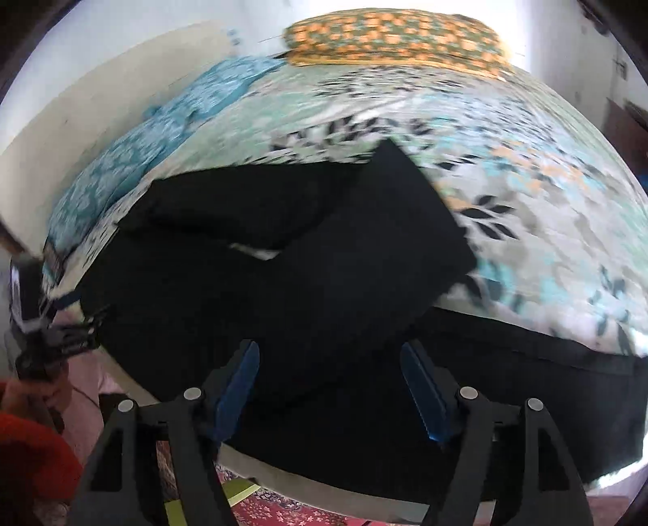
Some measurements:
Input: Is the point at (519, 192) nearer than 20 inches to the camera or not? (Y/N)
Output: Y.
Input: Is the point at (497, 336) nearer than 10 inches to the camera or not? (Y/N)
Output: Y.
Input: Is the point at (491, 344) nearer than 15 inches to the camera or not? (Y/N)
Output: Y.
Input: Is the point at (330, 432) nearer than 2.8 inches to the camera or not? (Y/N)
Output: N.
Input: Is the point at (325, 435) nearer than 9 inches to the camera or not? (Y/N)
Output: Y.
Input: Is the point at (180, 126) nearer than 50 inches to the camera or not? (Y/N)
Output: Y.
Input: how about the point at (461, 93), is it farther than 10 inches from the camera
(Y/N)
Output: Y.
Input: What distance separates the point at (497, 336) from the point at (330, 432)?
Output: Close to 5.9 inches.
